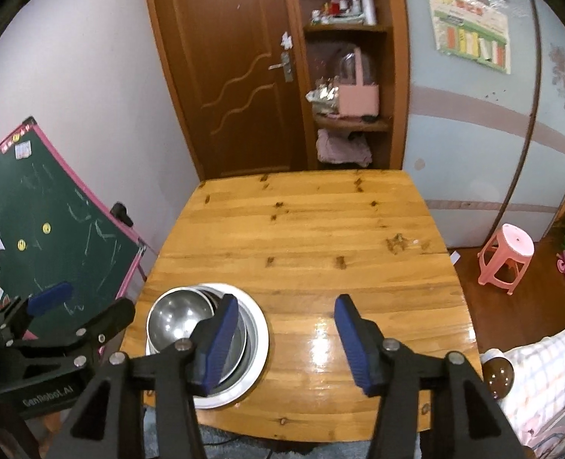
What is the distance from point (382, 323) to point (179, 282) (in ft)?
1.316

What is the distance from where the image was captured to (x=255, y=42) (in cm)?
105.5

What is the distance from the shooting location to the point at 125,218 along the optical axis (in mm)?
689

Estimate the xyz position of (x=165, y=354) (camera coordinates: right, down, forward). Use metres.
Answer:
(-0.045, 0.047, 0.072)

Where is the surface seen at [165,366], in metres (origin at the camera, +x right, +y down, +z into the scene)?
(-0.042, 0.049, 0.066)

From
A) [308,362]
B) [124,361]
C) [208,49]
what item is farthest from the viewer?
[208,49]

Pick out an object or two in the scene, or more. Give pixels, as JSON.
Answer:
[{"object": "pink stool", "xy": [509, 258]}]

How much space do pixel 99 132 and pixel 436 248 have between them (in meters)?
1.323

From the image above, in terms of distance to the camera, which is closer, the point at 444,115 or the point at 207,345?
the point at 207,345

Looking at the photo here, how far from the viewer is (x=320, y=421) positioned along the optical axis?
0.777 ft

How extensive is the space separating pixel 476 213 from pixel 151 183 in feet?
6.104

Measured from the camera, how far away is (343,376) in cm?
28.1

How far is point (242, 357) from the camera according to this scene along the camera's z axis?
0.297m

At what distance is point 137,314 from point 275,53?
4.693ft

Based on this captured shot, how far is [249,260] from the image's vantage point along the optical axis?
47.2cm

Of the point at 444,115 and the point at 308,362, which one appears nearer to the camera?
the point at 308,362

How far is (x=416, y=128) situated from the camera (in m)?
0.741

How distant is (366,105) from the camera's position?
0.854 meters
